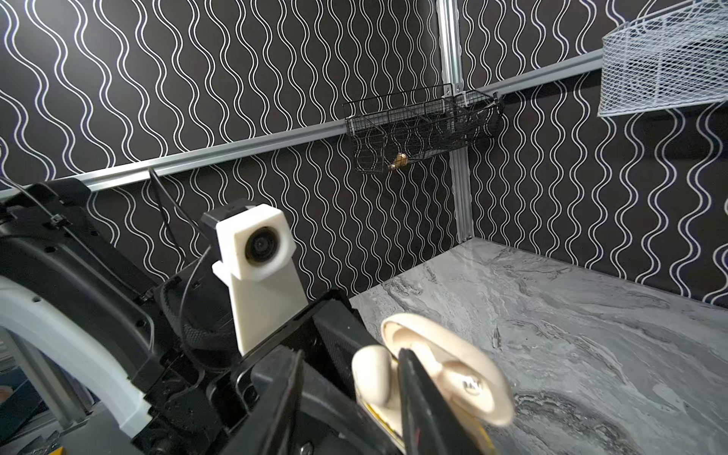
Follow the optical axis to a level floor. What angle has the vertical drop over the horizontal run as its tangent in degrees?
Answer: 18
